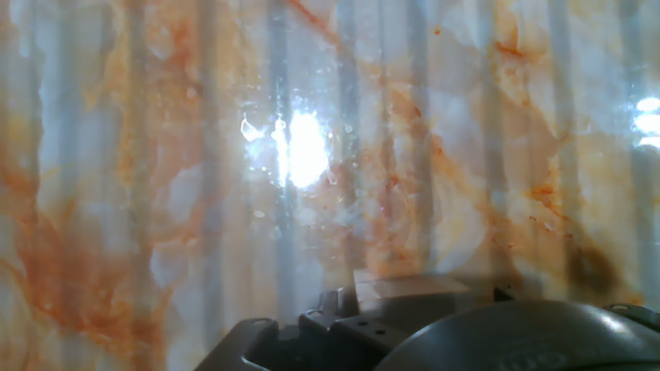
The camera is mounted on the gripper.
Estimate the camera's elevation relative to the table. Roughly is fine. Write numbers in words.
Two hundred ninety-six millimetres.
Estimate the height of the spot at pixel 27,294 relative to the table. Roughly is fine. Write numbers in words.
Zero millimetres.
